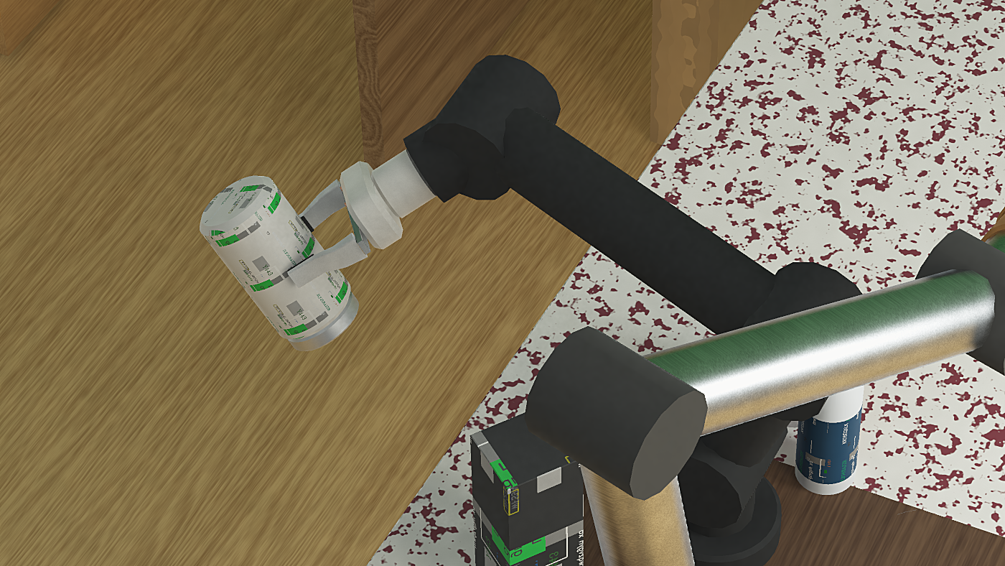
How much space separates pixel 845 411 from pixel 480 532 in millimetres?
330

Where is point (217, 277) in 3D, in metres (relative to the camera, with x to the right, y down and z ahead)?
(-0.349, -0.007, 3.919)

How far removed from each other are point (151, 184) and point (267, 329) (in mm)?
293

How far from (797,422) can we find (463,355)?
1017mm

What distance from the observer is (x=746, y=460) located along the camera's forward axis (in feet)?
8.697

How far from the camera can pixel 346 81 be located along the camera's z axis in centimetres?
415.0

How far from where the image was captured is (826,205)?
3.048 metres

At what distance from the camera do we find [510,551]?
2.630 metres

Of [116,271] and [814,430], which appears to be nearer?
[814,430]

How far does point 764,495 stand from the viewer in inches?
108.87

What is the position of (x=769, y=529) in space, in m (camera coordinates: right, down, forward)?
(0.229, 0.211, 2.740)

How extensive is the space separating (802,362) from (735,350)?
0.204 ft

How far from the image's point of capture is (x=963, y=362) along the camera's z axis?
291.1 centimetres

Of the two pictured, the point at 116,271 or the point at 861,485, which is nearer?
the point at 861,485

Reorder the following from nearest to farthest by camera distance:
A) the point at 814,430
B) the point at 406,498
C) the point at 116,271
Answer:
the point at 814,430, the point at 406,498, the point at 116,271

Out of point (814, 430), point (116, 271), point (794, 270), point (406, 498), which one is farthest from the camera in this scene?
point (116, 271)

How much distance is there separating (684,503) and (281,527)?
104.7 centimetres

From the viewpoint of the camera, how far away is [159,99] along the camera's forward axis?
4.134 metres

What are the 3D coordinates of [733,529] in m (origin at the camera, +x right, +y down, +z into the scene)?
(0.197, 0.210, 2.732)

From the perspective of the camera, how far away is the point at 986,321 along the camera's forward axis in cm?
230.9

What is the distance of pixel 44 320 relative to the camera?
3.876m

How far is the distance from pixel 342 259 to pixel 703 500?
0.374m
